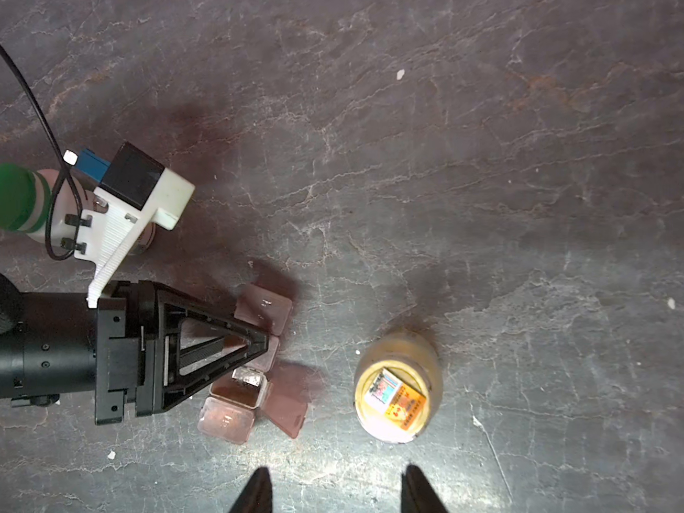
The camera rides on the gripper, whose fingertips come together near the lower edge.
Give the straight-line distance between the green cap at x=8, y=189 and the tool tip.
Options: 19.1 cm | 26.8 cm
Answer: 26.8 cm
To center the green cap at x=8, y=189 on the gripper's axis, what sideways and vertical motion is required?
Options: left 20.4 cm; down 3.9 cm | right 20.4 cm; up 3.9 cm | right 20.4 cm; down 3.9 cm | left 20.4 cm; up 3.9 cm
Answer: left 20.4 cm; up 3.9 cm
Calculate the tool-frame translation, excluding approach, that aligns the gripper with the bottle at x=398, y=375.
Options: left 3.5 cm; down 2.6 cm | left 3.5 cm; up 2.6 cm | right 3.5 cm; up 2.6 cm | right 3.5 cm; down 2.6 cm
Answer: right 3.5 cm; down 2.6 cm
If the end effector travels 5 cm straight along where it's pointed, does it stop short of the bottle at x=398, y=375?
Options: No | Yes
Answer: Yes
